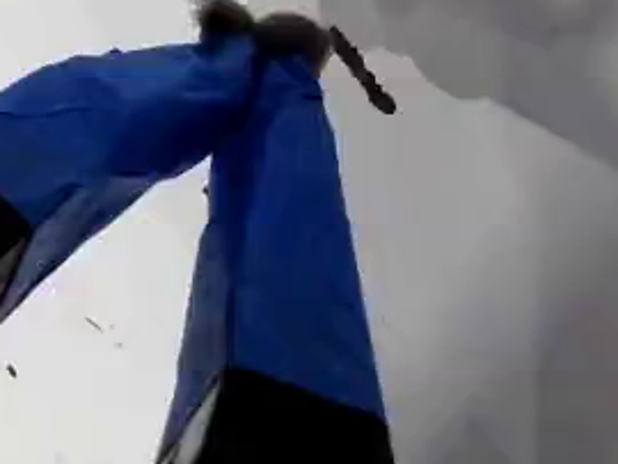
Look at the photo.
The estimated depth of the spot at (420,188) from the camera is 17.2 centimeters.
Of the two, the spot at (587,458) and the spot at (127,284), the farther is the spot at (127,284).
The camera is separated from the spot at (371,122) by 17.3 centimeters.
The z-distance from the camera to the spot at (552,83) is 15.6 centimeters.
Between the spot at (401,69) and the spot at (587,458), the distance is 6.3 centimeters.
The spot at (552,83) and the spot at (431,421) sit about 5.9 centimeters from each other.
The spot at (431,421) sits 18.3 centimeters from the camera.
